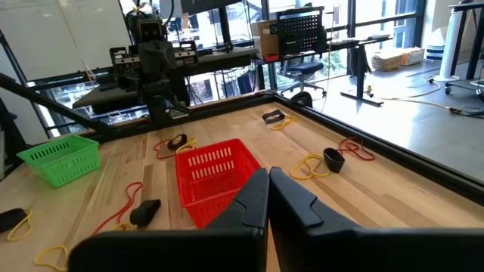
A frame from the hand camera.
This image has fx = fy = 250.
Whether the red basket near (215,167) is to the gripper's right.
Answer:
No
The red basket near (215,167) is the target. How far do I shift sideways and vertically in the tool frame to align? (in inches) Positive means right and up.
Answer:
-2.6, -5.8
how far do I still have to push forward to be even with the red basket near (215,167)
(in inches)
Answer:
11.5
